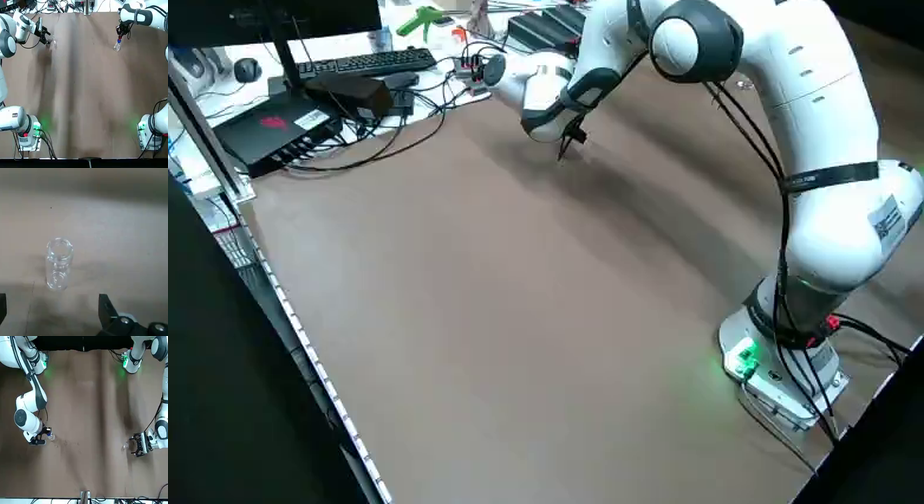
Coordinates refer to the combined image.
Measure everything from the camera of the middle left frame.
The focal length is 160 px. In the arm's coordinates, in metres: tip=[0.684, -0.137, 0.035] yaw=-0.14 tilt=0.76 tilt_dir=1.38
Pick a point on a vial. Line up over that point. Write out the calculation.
Vial: pixel (58, 264)
Where the gripper would land: (53, 305)
Gap right in the picture ≈ 0.005 m
Gap up in the picture ≈ 0.037 m
Picture right, in the arm's axes = (cos(yaw), sin(yaw)) = (cos(-0.14), sin(-0.14)) = (0.990, -0.140)
Picture up, in the arm's axes = (-sin(yaw), cos(yaw)) = (0.140, 0.990)
Move = gap right × picture right + gap up × picture up = 0.005 × (0.990, -0.140) + 0.037 × (0.140, 0.990) = (0.010, 0.036) m
Goal = tip + move = (0.684, -0.137) + (0.010, 0.036) = (0.694, -0.101) m
Distance to move = √(0.010² + 0.036²) = 0.037 m
Lined up before the move (within 0.02 m)? 0.037 ≥ 0.02, so no
